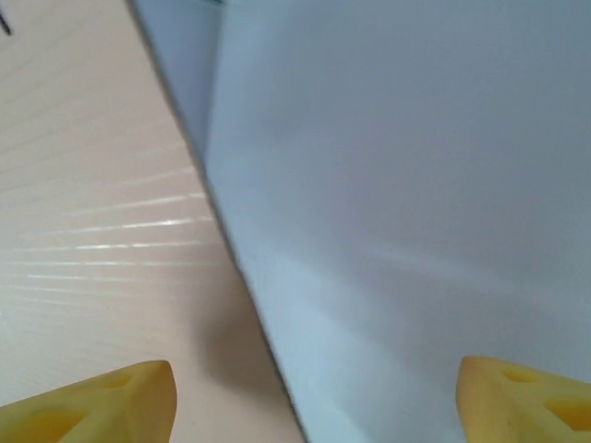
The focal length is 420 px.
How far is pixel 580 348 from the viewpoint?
13.1 centimetres

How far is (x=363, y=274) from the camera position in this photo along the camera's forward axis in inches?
9.83

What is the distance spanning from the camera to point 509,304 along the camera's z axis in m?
0.157

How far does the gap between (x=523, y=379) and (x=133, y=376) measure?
75 millimetres

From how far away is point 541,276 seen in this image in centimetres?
14.6

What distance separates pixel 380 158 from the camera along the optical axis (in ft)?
0.800

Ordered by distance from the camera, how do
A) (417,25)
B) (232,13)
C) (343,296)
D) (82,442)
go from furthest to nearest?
(232,13) > (343,296) > (417,25) > (82,442)

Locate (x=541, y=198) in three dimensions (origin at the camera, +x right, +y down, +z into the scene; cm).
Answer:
(9.0, -0.8, 14.8)

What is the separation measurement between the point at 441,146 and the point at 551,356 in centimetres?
10.3

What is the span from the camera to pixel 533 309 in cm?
14.7

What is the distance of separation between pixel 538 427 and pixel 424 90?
18.4 cm

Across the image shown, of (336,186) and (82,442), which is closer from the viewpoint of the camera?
(82,442)

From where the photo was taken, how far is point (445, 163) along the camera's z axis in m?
0.195

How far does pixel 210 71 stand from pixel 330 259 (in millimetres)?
599

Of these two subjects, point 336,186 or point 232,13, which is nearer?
point 336,186

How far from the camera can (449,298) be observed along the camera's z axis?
0.185m

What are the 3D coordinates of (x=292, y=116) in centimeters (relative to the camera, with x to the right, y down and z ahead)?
(-0.2, -9.5, 37.7)
